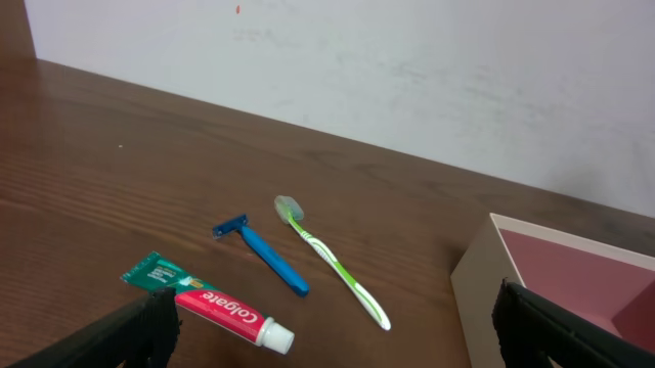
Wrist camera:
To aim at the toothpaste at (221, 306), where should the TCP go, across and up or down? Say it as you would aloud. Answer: left eighty-three millimetres, down one hundred twenty-four millimetres
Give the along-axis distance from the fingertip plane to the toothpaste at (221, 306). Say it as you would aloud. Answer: one hundred seventeen millimetres
